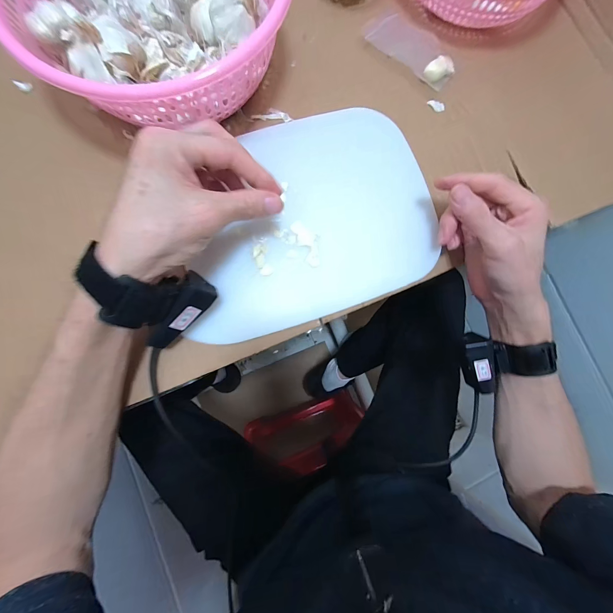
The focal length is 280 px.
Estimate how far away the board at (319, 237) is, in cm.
29.6
